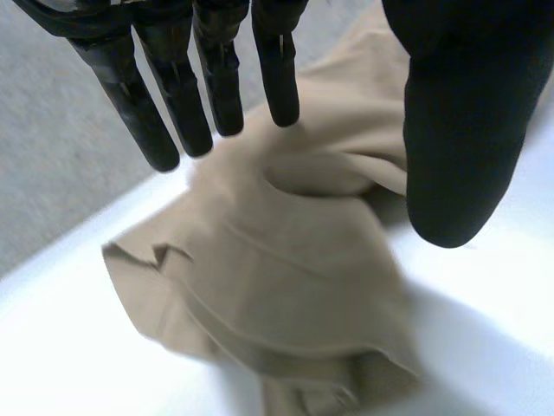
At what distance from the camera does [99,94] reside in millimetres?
584

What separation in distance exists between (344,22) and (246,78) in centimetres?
28.8

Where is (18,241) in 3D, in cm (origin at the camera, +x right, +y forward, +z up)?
(-44.0, 57.1, -5.2)

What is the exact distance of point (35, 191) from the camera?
568 millimetres

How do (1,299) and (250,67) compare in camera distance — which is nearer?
(1,299)

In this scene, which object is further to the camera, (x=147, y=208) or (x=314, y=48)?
(x=314, y=48)

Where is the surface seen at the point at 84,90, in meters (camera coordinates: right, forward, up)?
(-0.329, 0.573, 0.205)

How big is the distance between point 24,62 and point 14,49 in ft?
0.07

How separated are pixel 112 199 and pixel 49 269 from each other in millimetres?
158

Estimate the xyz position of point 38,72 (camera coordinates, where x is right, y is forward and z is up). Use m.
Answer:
(-0.383, 0.539, 0.222)

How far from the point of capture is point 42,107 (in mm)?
551

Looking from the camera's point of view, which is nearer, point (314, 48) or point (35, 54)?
point (35, 54)

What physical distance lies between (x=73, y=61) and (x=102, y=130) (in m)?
0.12

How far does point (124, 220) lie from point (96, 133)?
172 mm

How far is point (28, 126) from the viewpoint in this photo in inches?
21.53

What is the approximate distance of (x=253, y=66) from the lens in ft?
2.31

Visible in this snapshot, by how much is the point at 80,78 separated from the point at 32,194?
21.1cm

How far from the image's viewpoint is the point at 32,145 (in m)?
0.55

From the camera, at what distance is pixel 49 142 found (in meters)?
0.56

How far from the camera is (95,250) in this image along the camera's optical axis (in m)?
0.52

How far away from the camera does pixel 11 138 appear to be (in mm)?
540
